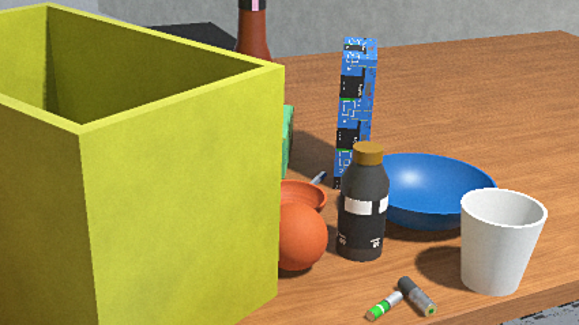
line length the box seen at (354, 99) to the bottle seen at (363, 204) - 171 mm.
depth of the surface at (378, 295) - 690 mm.
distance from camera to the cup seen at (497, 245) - 664 mm.
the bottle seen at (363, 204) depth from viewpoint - 717 mm.
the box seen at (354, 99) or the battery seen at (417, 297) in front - The battery.
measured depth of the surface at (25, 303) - 566 mm.
